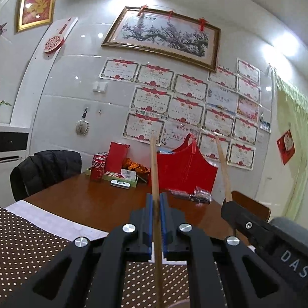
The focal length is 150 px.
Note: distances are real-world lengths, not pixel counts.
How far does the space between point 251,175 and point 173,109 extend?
2.869ft

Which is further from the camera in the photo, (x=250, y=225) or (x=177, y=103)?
(x=177, y=103)

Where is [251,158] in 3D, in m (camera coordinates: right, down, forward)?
(0.832, 0.029, 1.132)

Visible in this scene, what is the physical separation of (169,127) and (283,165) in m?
1.407

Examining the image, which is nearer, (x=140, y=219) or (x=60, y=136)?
(x=140, y=219)

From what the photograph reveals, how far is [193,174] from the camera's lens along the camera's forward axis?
35.37 inches

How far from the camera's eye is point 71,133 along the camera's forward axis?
1049 millimetres

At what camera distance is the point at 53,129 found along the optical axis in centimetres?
103.8

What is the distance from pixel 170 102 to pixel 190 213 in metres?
0.782

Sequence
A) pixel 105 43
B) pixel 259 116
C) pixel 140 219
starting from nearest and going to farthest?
pixel 140 219
pixel 105 43
pixel 259 116

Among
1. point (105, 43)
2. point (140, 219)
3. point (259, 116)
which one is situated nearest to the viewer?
point (140, 219)

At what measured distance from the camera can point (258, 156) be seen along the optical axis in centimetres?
113.6

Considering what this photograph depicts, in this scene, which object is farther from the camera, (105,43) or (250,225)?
(105,43)

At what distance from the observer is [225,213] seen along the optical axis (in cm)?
12.1

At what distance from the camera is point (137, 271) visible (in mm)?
230

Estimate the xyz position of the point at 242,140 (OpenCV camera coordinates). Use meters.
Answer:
(0.728, -0.120, 1.119)

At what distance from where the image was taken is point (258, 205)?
687 mm

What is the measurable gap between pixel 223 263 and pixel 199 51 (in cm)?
140.3

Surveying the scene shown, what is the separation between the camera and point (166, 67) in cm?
105.7

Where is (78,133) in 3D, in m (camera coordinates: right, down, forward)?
(-0.565, -0.160, 1.051)

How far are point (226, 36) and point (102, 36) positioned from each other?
1169 mm

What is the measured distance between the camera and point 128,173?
927mm

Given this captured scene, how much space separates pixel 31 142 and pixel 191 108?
1.384 metres
